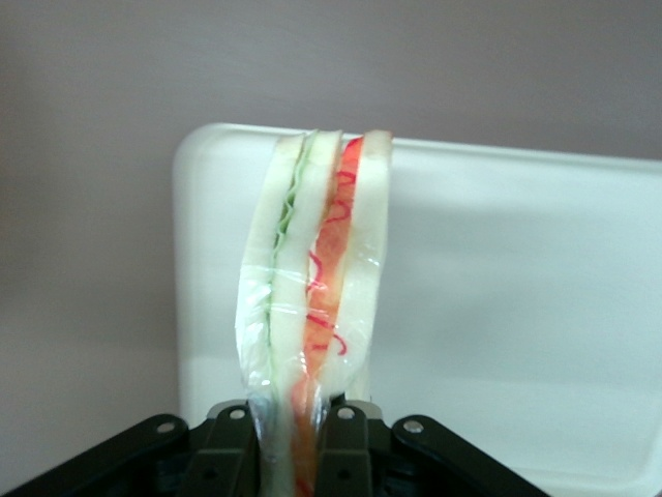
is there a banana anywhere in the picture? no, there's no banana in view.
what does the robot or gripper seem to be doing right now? it seems to be picking up or placing a wrapped sandwich over a white tray.
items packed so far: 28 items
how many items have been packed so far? 28 items have been packed so far.
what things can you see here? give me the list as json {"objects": ["wrapped sandwich", "white tray", "black gripper", "grey surface"]}
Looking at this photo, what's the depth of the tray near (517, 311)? 286 mm
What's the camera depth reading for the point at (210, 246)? 285 mm
